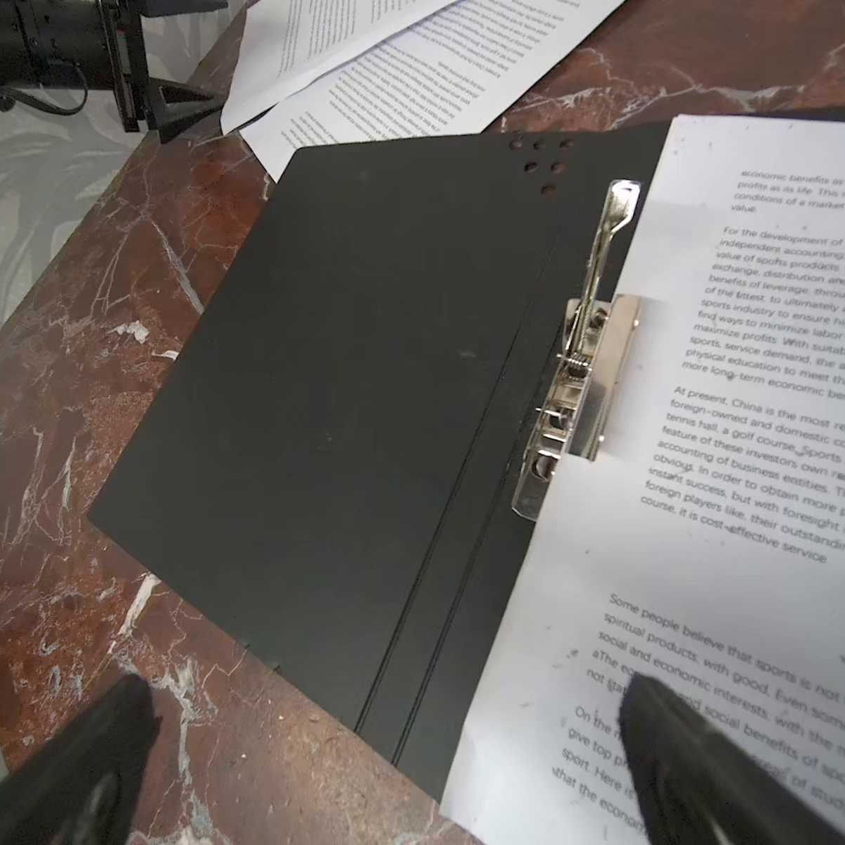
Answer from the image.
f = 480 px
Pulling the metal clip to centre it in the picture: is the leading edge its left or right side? left
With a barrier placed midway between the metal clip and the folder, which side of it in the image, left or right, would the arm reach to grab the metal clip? right
